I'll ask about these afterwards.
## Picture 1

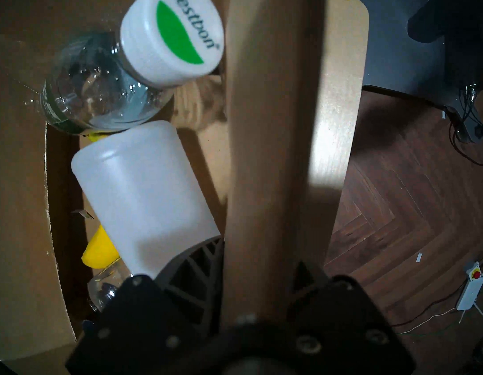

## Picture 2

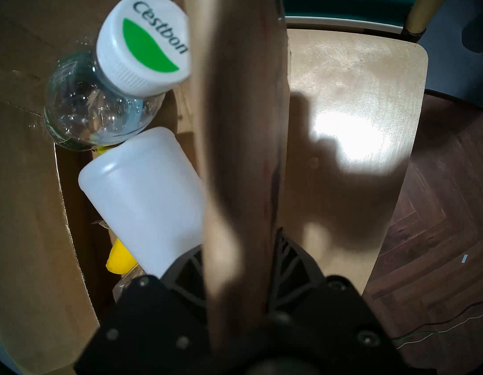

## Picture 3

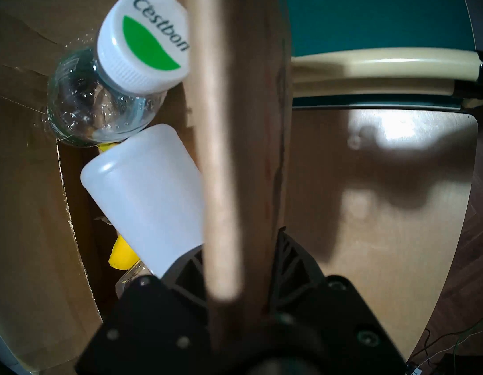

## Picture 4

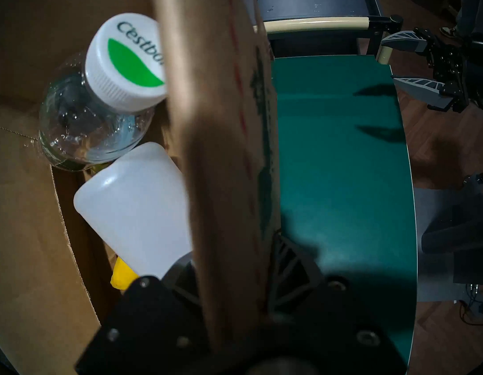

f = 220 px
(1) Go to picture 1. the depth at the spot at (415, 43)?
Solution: 65.3 cm
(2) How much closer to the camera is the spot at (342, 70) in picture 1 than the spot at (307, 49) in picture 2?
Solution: 11.4 cm
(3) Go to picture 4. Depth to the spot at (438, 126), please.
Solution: 106.2 cm
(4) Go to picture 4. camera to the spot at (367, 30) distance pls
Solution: 38.9 cm
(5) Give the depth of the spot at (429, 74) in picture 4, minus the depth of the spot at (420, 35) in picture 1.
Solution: 59.9 cm
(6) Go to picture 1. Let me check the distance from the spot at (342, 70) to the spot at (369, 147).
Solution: 84.5 cm
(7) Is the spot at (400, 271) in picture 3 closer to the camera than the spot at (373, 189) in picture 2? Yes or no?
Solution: no
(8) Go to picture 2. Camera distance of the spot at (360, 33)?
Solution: 24.6 cm
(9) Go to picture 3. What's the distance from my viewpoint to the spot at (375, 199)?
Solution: 40.5 cm
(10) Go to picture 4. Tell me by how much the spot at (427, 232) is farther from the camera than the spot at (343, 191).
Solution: 46.6 cm
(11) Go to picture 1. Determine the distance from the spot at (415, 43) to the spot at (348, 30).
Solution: 87.8 cm
